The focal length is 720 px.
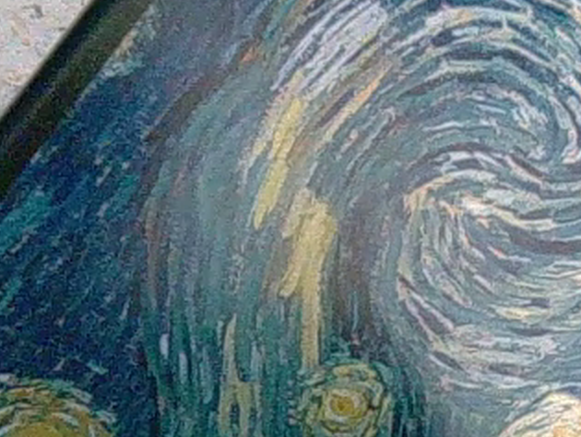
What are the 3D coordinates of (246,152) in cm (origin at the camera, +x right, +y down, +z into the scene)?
(-0.5, -0.7, 8.2)

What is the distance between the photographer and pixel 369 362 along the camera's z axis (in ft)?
0.295

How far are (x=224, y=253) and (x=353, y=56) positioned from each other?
2.7 centimetres

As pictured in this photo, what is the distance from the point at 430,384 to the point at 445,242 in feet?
0.062

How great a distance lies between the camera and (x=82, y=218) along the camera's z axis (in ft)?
0.264

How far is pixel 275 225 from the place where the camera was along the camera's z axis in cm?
8.4

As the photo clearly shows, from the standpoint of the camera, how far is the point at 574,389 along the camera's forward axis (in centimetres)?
9.8

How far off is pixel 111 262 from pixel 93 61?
21mm

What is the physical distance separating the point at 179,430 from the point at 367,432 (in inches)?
0.93

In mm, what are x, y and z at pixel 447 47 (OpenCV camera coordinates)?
(19, -21, 87)

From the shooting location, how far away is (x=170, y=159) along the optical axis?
8.3 centimetres

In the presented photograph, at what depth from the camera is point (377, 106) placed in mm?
86

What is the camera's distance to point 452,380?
94 millimetres

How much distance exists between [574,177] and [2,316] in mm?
72

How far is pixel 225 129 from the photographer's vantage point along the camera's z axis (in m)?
0.081

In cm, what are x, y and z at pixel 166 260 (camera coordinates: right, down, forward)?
(-1.4, 0.5, 8.4)

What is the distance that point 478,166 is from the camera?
0.091 metres

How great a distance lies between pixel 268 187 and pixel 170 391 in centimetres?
2.6
